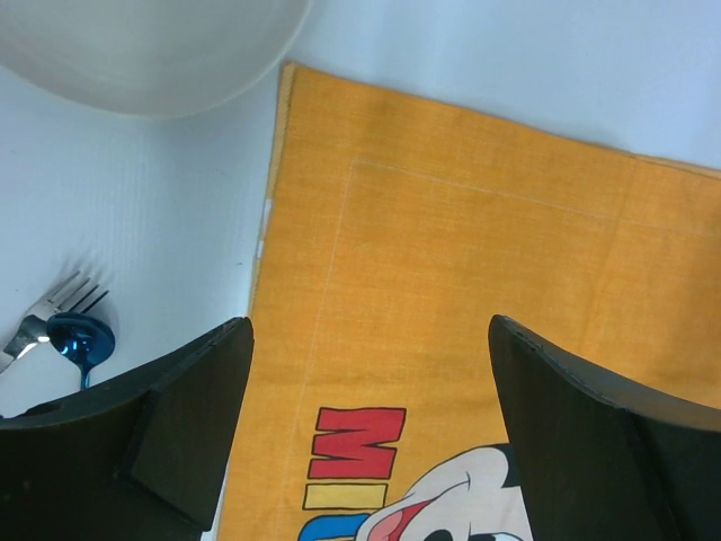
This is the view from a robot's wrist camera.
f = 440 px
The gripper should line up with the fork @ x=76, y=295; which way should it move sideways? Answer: left
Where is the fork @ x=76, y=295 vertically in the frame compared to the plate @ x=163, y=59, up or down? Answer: down
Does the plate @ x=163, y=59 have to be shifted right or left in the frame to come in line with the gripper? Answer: right
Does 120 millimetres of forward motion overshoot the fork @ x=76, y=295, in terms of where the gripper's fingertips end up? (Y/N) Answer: Y
